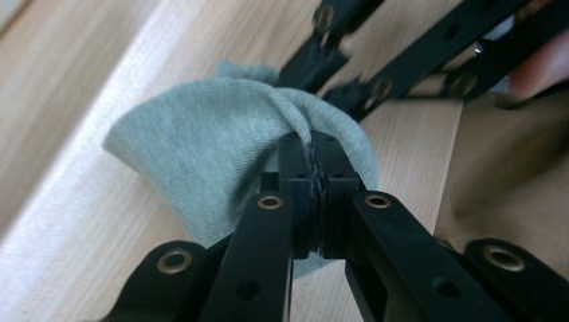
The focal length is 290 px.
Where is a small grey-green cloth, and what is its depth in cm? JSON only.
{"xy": [196, 137], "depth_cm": 8.2}
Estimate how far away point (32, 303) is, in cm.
10.4
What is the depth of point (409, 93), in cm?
8.7
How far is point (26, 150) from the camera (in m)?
0.114
